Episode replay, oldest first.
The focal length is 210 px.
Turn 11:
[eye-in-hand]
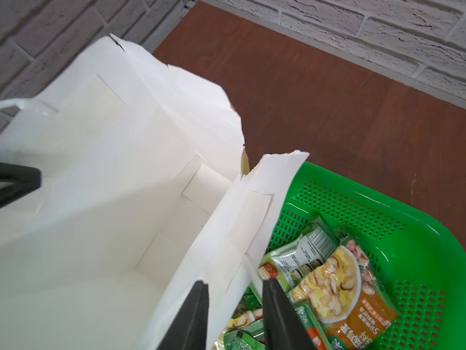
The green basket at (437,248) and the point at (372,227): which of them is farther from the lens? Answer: Probably the point at (372,227).
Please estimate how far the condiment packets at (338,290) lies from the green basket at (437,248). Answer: roughly 12.6 centimeters
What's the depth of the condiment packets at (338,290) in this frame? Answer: About 28.7 centimeters.
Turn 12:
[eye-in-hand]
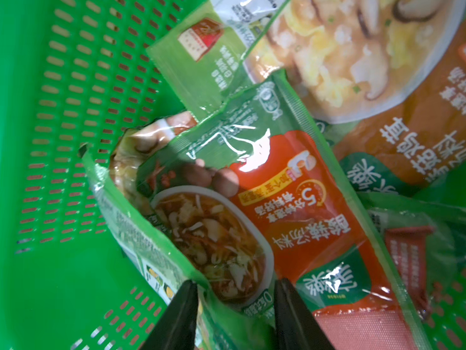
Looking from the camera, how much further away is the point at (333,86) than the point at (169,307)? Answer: 3.9 centimeters farther.
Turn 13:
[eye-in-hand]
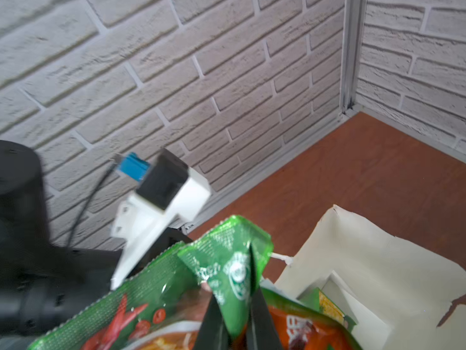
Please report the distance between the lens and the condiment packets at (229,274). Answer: Maybe 7.8 centimeters.
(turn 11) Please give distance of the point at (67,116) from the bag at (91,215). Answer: ~10.6 centimeters
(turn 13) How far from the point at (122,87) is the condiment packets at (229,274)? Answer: It comes to 42.9 centimeters.
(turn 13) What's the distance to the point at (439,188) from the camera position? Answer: Roughly 43.7 centimeters from the viewpoint.
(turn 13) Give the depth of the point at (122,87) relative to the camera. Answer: The depth is 40.5 centimeters.
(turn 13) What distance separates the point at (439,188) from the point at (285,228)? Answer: About 33.1 centimeters.
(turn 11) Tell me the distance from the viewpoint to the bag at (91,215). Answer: That's 24.1 centimeters.
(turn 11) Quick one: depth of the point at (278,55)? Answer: I'd say 48.0 centimeters.
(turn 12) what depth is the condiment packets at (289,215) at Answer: It's 11.6 centimeters away.
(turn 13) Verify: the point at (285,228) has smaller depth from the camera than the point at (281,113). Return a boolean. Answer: True
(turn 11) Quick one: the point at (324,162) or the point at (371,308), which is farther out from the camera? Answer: The point at (324,162) is deeper.
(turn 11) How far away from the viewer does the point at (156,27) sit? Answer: Looks like 59.9 centimeters.
